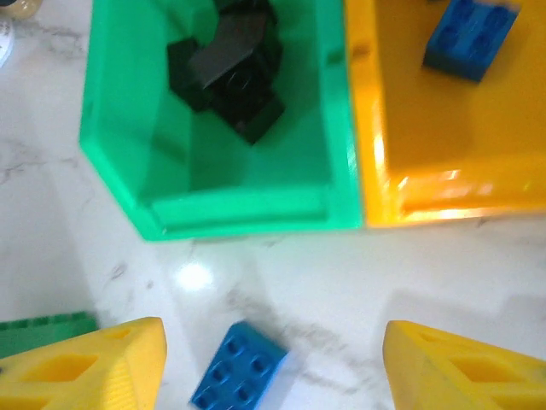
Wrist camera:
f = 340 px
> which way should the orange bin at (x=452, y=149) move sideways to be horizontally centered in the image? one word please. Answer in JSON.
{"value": "left"}
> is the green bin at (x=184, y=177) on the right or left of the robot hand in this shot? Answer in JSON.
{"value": "left"}
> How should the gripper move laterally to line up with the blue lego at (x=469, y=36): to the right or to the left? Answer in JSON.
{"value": "right"}
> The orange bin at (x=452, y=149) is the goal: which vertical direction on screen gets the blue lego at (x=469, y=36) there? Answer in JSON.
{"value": "down"}
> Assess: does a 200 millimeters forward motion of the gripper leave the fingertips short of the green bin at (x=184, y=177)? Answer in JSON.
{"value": false}
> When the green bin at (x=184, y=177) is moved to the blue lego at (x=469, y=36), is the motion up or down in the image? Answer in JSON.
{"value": "up"}
